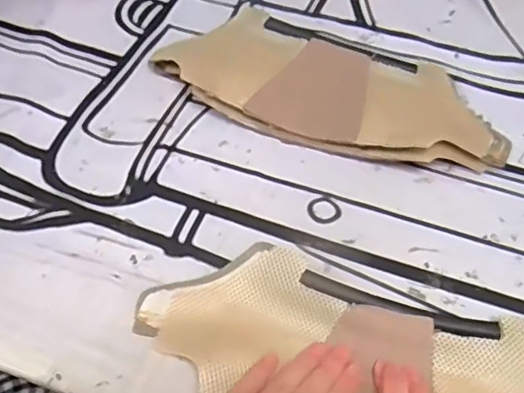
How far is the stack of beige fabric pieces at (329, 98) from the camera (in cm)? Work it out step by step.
Edges: (156, 50), (507, 162)
Real size ≈ 37.7 cm
Size in pixels = √((507 - 156)² + (162 - 50)²) = 368 px
Focal length ≈ 560 px
Distance from the camera = focal length · real size / size in pixels = 560 · 37.7 / 368 = 57.4 cm
